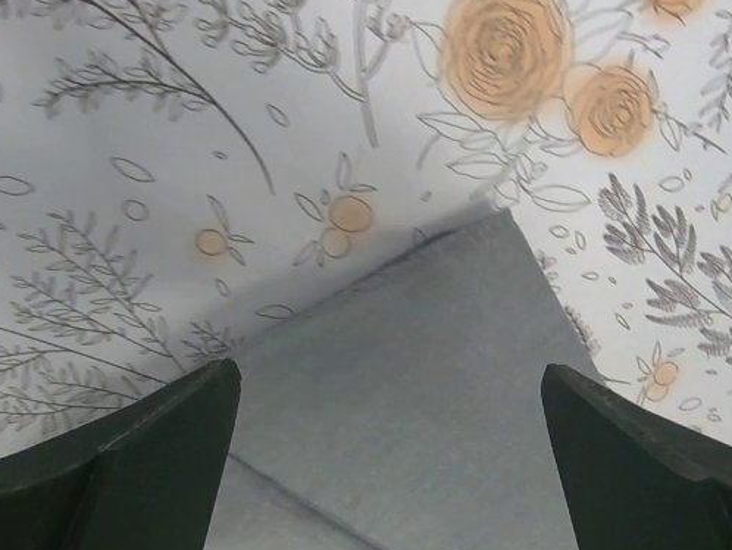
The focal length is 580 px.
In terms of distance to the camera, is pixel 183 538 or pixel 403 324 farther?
pixel 403 324

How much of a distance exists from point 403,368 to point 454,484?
5.6 cm

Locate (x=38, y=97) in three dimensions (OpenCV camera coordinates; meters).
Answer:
(-0.085, -0.046, 0.155)

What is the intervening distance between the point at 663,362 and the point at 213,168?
0.176 meters

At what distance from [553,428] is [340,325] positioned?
77 millimetres

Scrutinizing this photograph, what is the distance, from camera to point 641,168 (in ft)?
0.612

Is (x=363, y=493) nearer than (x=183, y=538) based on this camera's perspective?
No

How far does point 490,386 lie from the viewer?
0.668 ft

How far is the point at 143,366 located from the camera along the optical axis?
0.183 metres

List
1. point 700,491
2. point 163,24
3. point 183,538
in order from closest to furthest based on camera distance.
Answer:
point 700,491
point 183,538
point 163,24

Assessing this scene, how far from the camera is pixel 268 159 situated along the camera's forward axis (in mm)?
169

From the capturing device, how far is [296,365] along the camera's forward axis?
0.191 m

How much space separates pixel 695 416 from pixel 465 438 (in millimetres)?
100

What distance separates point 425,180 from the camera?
178 millimetres

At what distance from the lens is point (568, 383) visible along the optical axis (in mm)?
127

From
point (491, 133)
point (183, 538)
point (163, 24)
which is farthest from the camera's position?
point (491, 133)

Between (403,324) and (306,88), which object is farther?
(403,324)

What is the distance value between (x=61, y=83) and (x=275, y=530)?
16.1cm

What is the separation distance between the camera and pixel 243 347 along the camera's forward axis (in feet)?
0.612

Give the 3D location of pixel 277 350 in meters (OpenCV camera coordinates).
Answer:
(-0.029, 0.025, 0.188)

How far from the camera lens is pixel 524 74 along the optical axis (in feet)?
0.562

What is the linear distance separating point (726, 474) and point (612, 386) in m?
0.148

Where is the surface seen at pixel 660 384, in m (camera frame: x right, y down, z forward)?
(0.115, 0.043, 0.217)
